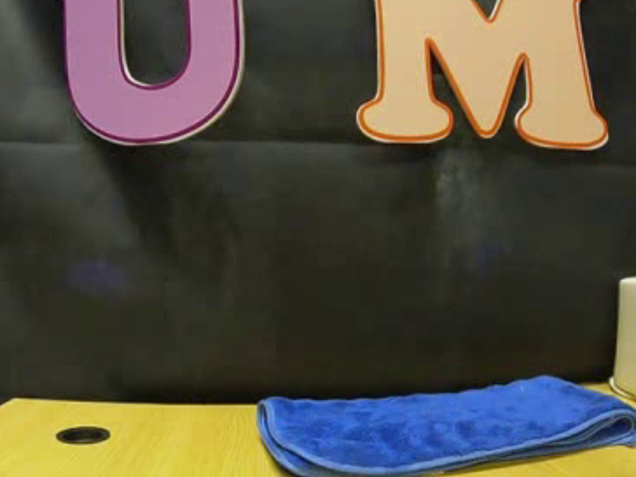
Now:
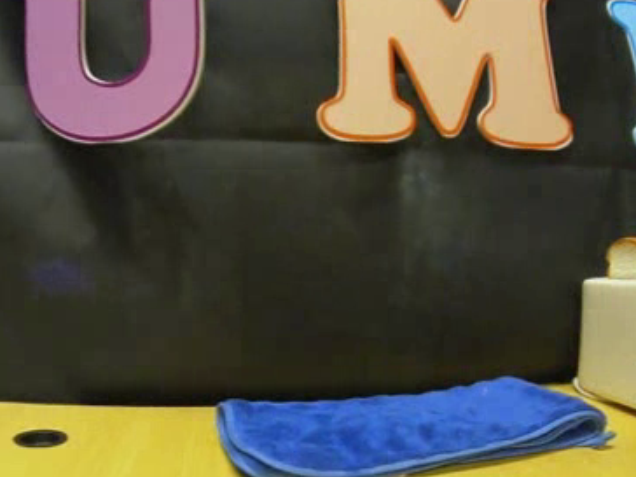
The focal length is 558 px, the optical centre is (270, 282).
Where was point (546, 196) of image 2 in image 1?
[582, 196]
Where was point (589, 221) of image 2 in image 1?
[626, 220]
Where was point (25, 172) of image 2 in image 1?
[67, 173]
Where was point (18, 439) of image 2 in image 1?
[60, 436]
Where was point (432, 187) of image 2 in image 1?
[469, 187]
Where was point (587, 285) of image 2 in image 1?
[624, 284]
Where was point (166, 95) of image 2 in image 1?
[207, 97]
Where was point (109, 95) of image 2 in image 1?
[150, 97]
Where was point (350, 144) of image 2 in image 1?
[388, 145]
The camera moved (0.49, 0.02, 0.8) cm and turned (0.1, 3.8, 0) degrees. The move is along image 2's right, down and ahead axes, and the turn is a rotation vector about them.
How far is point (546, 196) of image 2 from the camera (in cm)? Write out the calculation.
Match in image 1: (582, 196)
Lens distortion: too large to triangulate
Depth ≈ 63.9 cm
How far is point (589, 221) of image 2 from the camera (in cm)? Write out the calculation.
Match in image 1: (626, 220)
Lens distortion: too large to triangulate
Depth ≈ 64.4 cm
